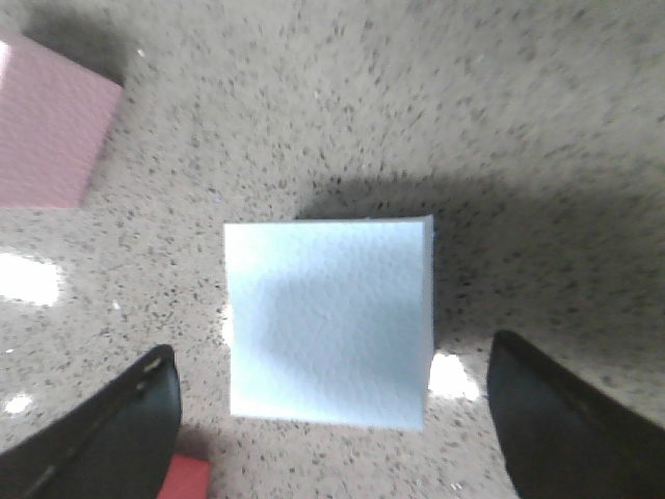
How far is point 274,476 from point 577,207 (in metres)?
0.164

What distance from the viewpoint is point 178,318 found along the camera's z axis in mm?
229

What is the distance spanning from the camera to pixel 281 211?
21.4 centimetres

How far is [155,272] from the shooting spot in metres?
0.230

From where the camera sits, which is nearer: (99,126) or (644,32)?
(644,32)

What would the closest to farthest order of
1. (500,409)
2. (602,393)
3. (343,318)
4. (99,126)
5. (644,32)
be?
(602,393) → (500,409) → (343,318) → (644,32) → (99,126)

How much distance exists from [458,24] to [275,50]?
73 millimetres

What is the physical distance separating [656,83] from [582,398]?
0.143m

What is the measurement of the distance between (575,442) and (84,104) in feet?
0.684

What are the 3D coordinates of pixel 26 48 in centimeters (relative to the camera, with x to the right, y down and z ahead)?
(-10.4, -6.5, 17.7)

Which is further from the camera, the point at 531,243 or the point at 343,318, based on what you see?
the point at 531,243

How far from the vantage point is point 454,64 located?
19.5 cm

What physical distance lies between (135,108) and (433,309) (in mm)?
155

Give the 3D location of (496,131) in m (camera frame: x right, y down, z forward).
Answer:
(0.062, -0.040, 0.193)

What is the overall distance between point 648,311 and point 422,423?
0.328ft

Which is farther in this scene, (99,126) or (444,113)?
(99,126)

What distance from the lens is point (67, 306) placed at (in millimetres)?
242

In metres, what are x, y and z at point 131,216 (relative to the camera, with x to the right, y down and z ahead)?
(-0.089, -0.009, 0.232)

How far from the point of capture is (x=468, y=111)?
19.4 cm

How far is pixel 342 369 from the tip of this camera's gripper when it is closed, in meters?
0.031

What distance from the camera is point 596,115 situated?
18.4 centimetres

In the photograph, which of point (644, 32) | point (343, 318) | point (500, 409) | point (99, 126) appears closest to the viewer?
point (500, 409)

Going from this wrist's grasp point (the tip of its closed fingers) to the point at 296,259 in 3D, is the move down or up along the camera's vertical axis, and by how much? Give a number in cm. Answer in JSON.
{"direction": "up", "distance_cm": 2.6}

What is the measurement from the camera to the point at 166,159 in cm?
22.6

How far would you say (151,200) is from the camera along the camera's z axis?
9.01 inches

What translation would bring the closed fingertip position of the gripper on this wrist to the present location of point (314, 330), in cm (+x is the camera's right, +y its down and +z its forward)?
(-0.7, -0.5, 3.2)

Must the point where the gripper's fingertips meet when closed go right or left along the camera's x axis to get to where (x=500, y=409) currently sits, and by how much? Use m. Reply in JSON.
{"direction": "right", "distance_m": 0.033}
